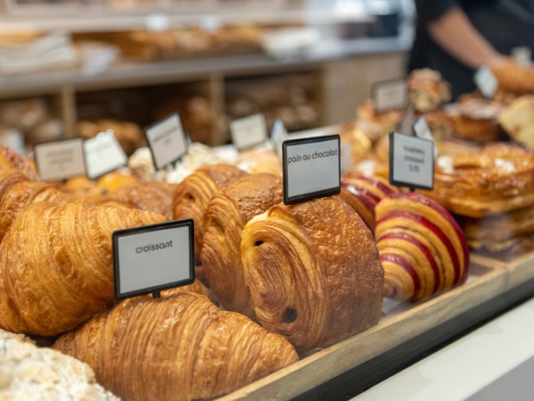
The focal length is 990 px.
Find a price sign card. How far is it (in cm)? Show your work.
Position in the image: (153, 257)
Edges: (115, 276), (192, 239)
Size in pixels = sqrt((192 - 115)^2 + (276 - 239)^2) = 85 px
True size: about 6.4 cm
Depth = focal length * true size / size in pixels = 990 * 6.4 / 85 = 74.5 cm
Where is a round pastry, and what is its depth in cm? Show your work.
Position in the image: (418, 247)
Edges: (398, 193), (436, 291)
Size in pixels = sqrt((436 - 398)^2 + (291 - 193)^2) = 105 px
True size: about 9.4 cm
Depth = focal length * true size / size in pixels = 990 * 9.4 / 105 = 88.6 cm
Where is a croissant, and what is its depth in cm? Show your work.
Position in the image: (312, 273)
Edges: (277, 205), (346, 337)
Size in pixels = sqrt((346 - 277)^2 + (337 - 205)^2) = 149 px
True size: about 11.5 cm
Depth = focal length * true size / size in pixels = 990 * 11.5 / 149 = 76.4 cm
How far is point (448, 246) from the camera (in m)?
0.888
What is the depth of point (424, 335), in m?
0.857
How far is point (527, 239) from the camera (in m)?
1.011
